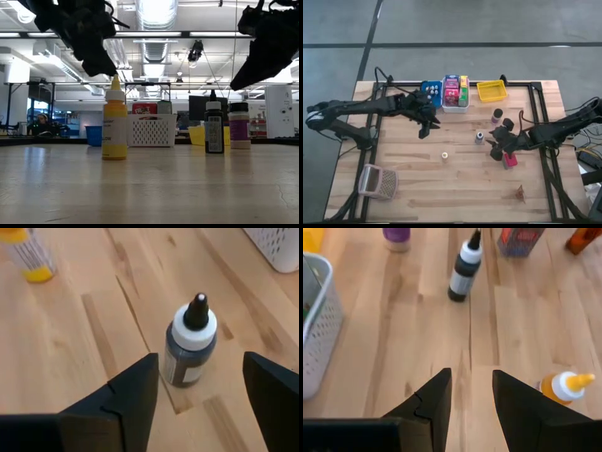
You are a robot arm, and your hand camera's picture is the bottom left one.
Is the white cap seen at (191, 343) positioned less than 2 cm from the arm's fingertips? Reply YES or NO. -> NO
